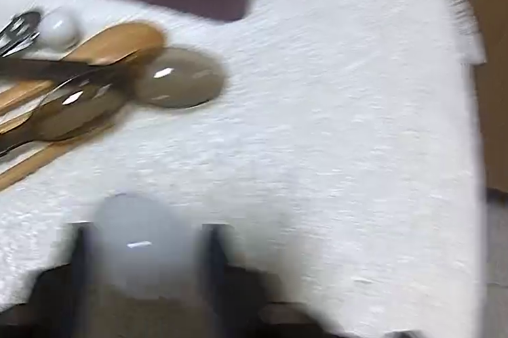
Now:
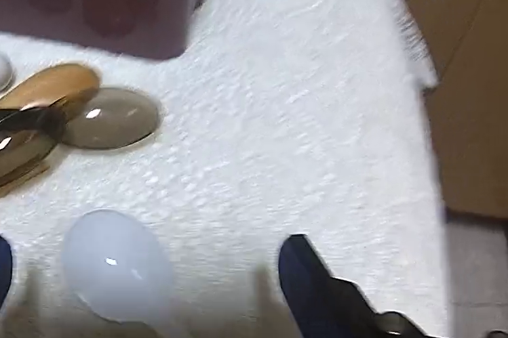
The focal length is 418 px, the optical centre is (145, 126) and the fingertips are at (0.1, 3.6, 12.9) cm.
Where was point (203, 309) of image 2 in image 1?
[263, 267]
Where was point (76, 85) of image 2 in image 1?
[143, 42]
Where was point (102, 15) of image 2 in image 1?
out of view
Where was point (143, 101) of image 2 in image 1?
[209, 62]
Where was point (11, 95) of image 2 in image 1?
[80, 50]
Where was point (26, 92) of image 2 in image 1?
[94, 48]
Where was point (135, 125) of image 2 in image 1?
[202, 86]
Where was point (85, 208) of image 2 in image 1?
[152, 164]
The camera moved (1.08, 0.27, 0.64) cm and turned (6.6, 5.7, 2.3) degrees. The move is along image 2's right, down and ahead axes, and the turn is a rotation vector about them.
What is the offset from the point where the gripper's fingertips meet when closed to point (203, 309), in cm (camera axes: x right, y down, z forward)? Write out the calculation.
In image 1: (263, 267)
Lens distortion: too large to triangulate
Depth by eye ≈ 13.6 cm
Right of the camera ≈ 2.0 cm
Down from the camera ≈ 6.4 cm
Offset = (right, down, depth) − fingertips = (2.0, 6.4, 13.6) − (0.1, 3.6, 12.9) = (1.9, 2.8, 0.7) cm
Would closing now pinch that exact spot? no
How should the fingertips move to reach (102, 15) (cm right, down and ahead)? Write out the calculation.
In image 1: out of view, so can't triangulate
Depth by eye ≈ 20.4 cm
Right of the camera ≈ -2.2 cm
Down from the camera ≈ -5.6 cm
Offset = (right, down, depth) − fingertips = (-2.2, -5.6, 20.4) − (0.1, 3.6, 12.9) = (-2.3, -9.2, 7.5) cm
Would closing now pinch that exact spot? no
